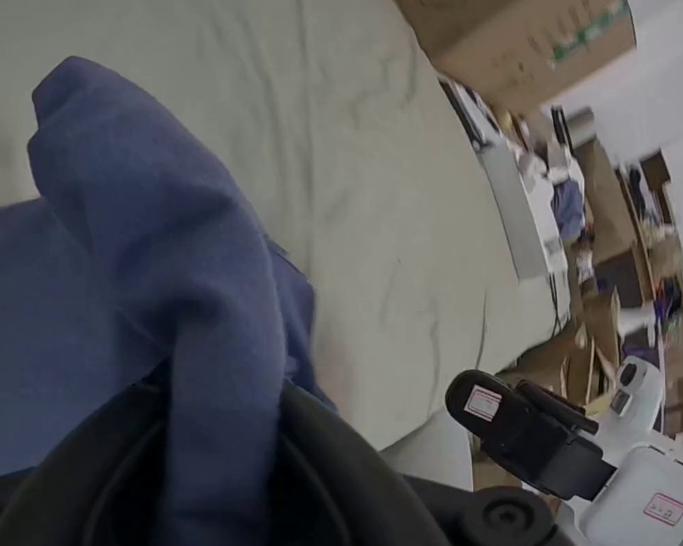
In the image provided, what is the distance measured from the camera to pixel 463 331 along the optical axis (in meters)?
0.52

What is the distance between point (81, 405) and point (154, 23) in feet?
1.07

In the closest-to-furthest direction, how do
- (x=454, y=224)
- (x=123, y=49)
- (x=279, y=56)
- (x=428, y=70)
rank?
1. (x=123, y=49)
2. (x=279, y=56)
3. (x=454, y=224)
4. (x=428, y=70)

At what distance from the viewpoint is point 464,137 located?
734 millimetres

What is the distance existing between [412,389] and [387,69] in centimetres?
46.6

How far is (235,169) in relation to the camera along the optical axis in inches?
12.05

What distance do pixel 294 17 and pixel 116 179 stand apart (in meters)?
0.46

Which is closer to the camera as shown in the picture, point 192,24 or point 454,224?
point 192,24

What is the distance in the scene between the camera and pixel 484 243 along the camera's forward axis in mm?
651

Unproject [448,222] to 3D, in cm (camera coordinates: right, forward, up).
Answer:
(15.8, 56.6, 6.7)

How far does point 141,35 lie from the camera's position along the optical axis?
263mm

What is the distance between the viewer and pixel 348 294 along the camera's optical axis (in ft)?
1.22

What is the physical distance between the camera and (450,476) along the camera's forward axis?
1.344ft

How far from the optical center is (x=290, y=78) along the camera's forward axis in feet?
1.28

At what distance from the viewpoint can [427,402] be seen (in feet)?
1.42

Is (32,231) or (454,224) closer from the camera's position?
(32,231)

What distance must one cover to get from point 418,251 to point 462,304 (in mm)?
116

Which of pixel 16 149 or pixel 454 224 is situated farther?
pixel 454 224

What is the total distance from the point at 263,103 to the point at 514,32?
665 millimetres

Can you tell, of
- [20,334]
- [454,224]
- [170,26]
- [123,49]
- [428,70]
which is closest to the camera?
[20,334]

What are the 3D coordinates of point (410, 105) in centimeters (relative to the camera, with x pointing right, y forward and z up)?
(12.2, 59.2, 25.9)

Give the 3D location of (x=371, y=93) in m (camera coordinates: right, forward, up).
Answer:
(0.052, 0.508, 0.242)

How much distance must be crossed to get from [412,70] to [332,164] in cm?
38.7
